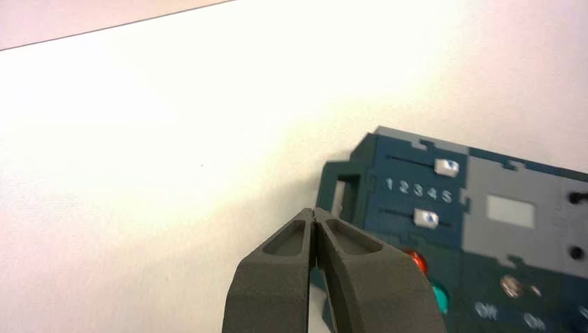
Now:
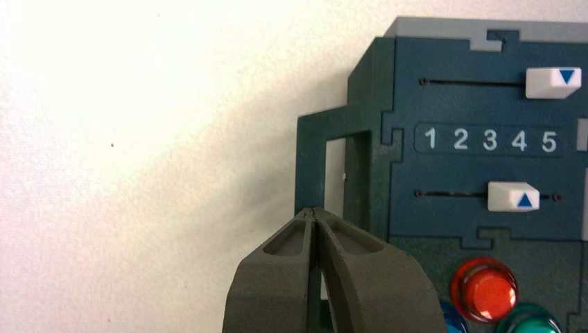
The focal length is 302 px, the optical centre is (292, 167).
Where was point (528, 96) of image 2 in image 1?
[435, 172]
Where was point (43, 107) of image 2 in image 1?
[165, 136]
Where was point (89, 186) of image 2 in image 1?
[180, 188]
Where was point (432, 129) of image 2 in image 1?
[390, 179]
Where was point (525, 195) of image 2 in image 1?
[432, 217]
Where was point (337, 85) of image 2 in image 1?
[342, 157]
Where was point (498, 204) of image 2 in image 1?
[419, 220]
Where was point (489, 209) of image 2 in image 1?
[415, 223]
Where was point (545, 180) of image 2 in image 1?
[444, 215]
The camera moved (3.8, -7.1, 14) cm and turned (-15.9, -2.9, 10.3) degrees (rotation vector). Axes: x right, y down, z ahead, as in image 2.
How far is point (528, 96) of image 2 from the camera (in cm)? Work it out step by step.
In image 1: (435, 172)
Lens distortion: small
With the camera's turn undone = (435, 172) rotated by (15.9, 2.9, -10.3) degrees = (452, 56)
Disparity in x = 452 − 528 = -76 px
Pixels from centre = 452 − 292 = 160 px
Depth = (focal length × move right − pixels from centre × move ahead) / disparity = (302 × 3.8 − 160 × 14) / (-76) = (1147.6 − 2240) / (-76) = -1092.4 / (-76) = 14.4 cm
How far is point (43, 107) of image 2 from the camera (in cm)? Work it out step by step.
In image 1: (165, 136)
Lens distortion: small
With the camera's turn undone = (165, 136) rotated by (15.9, 2.9, -10.3) degrees = (165, 72)
Disparity in x = 165 − 43 = 122 px
Pixels from centre = 165 − 292 = -127 px
Depth = (focal length × move right − pixels from centre × move ahead) / disparity = (302 × 3.8 − (-127) × 14) / 122 = (1147.6 − (-1778)) / 122 = 2925.6 / 122 = 24.0 cm
